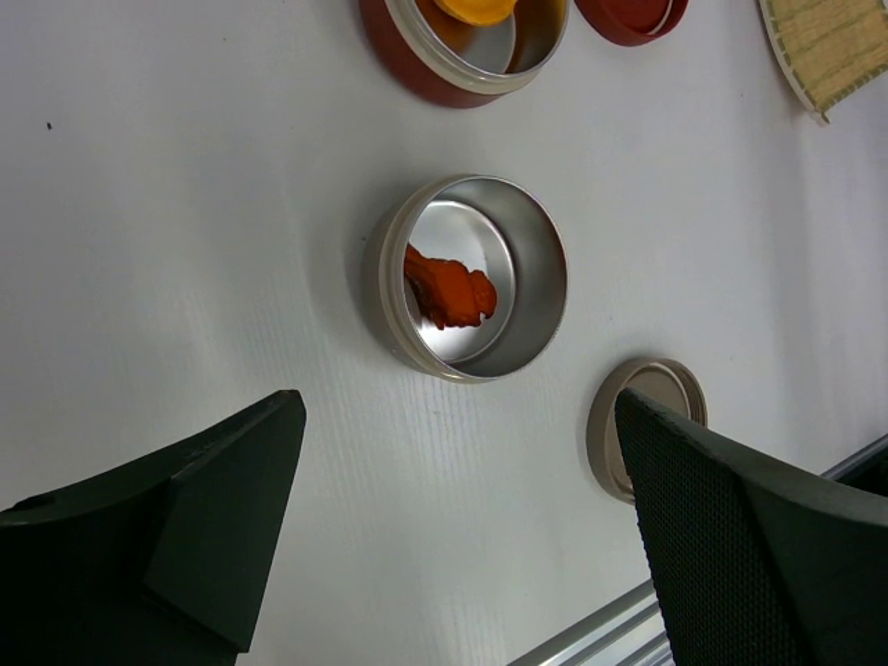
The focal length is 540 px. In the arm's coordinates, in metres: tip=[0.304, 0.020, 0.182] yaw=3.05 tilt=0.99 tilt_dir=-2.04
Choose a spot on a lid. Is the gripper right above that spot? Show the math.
Lid: pixel (663, 380)
Going straight down, the gripper lands at: (309, 373)
Offset right in the picture ≈ 0.280 m
Offset up in the picture ≈ -0.013 m
Picture right, in the arm's axes = (cos(yaw), sin(yaw)) = (cos(3.05), sin(3.05)) = (-0.996, 0.091)
Picture up, in the arm's axes = (-sin(yaw), cos(yaw)) = (-0.091, -0.996)
Move = offset right · picture right + offset up · picture up = 0.280 · (-0.996, 0.091) + (-0.013) · (-0.091, -0.996) = (-0.278, 0.038) m
Target = tip + move = (0.304, 0.020) + (-0.278, 0.038) = (0.026, 0.058) m
Distance to move = √((-0.278)² + 0.038²) = 0.281 m
Lined up (within 0.02 m)? 0.281 ≥ 0.02, so no
